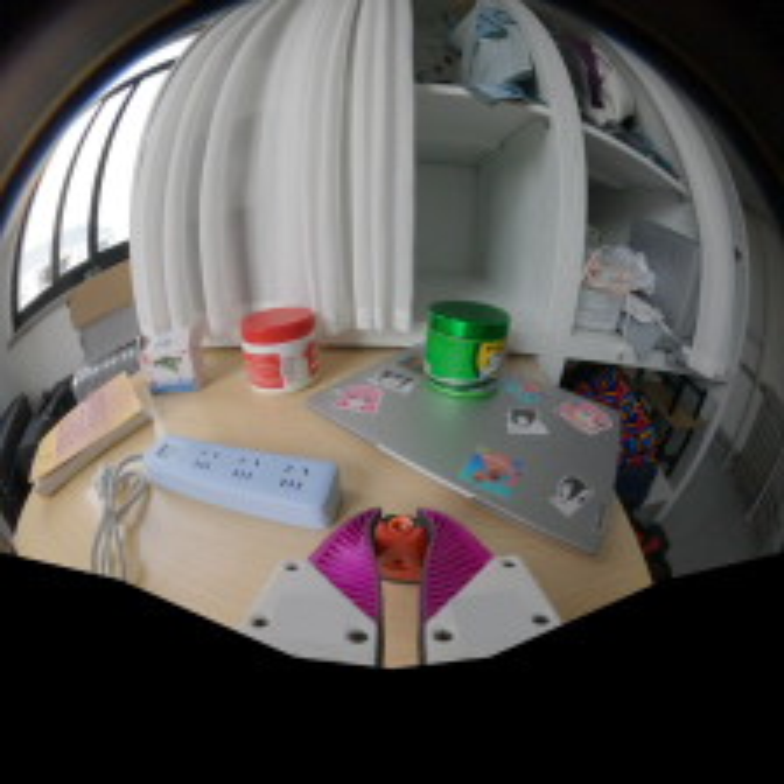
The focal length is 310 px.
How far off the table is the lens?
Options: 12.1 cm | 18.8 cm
18.8 cm
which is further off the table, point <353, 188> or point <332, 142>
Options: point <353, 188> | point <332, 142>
point <332, 142>
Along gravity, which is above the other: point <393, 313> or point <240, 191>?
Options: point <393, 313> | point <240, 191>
point <240, 191>
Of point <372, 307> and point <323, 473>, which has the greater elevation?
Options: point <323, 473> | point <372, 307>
point <372, 307>
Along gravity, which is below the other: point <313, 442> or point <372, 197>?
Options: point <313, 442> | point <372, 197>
point <313, 442>
